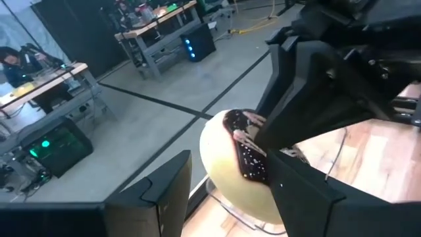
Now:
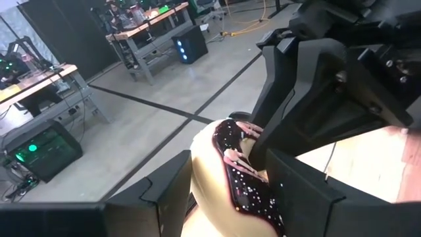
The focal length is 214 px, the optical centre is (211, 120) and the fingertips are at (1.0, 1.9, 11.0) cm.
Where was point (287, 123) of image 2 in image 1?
[286, 114]
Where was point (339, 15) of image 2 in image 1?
[334, 18]
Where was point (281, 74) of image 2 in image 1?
[284, 70]
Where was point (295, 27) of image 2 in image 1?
[297, 27]
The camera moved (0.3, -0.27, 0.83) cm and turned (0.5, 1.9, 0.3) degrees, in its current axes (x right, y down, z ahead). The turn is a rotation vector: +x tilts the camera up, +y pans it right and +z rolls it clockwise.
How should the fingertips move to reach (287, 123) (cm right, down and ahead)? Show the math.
Match in image 1: (286, 114)
Lens distortion: small
With the camera's turn undone = (286, 114) rotated by (-0.5, -1.9, -0.3) degrees = (278, 116)
Shift in x = 278 - 287 = -9 px, too small to triangulate
Depth by eye ≈ 11.6 cm
Right of the camera = (x - centre x) · depth / focal length = (287 - 211) · 11.6 / 214 = 4.1 cm
Down from the camera = (y - centre y) · depth / focal length = (123 - 120) · 11.6 / 214 = 0.2 cm
From the fingertips = (right, down, depth) - fingertips = (4.1, 0.2, 11.6) - (1.0, 1.9, 11.0) = (3.1, -1.7, 0.6) cm
Would the fingertips close on that exact spot? maybe
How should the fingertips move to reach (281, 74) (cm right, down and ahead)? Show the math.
Match in image 1: (284, 70)
Lens distortion: small
With the camera's turn undone = (284, 70) rotated by (-0.5, -1.9, -0.3) degrees = (276, 72)
Shift in x = 276 - 281 = -5 px, too small to triangulate
Depth by eye ≈ 14.7 cm
Right of the camera = (x - centre x) · depth / focal length = (281 - 211) · 14.7 / 214 = 4.8 cm
Down from the camera = (y - centre y) · depth / focal length = (74 - 120) · 14.7 / 214 = -3.2 cm
From the fingertips = (right, down, depth) - fingertips = (4.8, -3.2, 14.7) - (1.0, 1.9, 11.0) = (3.8, -5.1, 3.7) cm
Would the fingertips close on that exact spot? no
